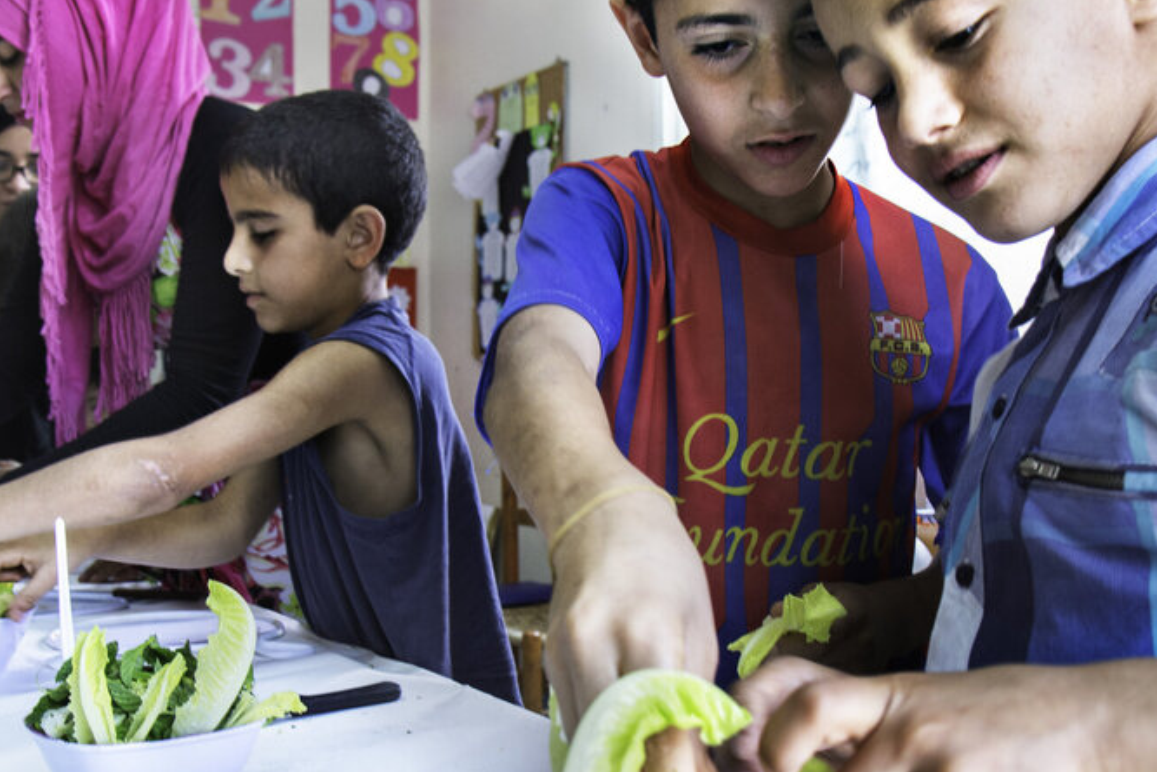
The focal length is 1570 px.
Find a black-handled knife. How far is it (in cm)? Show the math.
Position in the image: (350, 698)
Edges: (289, 718), (402, 689)
Size in pixels = √((402 - 289)² + (718 - 689)²) = 117 px
Real size ≈ 8.8 cm
Depth = focal length · real size / size in pixels = 1570 · 8.8 / 117 = 118.1 cm
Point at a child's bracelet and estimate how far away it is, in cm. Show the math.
Position in the image: (595, 506)
Edges: (546, 550), (650, 482)
Size in pixels = √((650 - 546)² + (550 - 482)²) = 124 px
Real size ≈ 5.8 cm
Depth = focal length · real size / size in pixels = 1570 · 5.8 / 124 = 73.4 cm
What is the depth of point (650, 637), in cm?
65.7
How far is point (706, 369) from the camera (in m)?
1.15
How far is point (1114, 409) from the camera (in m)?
0.76
